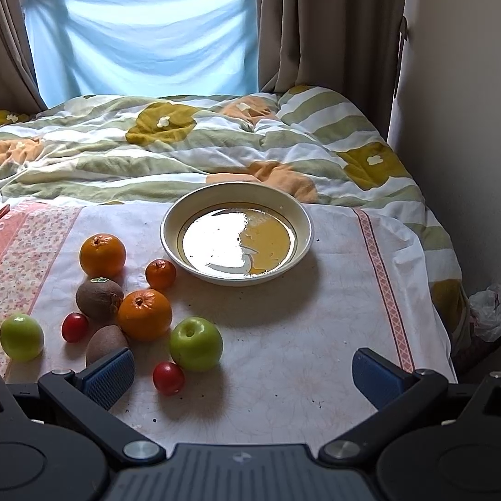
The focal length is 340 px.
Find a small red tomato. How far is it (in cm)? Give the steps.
Location: (168, 378)
Edge pixels: (160, 362), (176, 394)
Apparent size = √((176 − 160)² + (394 − 362)²) = 36 px
True size ≈ 3.4 cm
Distance = focal length × true size ÷ apparent size = 340 × 3.4 ÷ 36 = 32.1 cm
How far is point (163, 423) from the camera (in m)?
0.30
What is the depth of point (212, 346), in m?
0.32
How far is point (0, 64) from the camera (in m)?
1.11
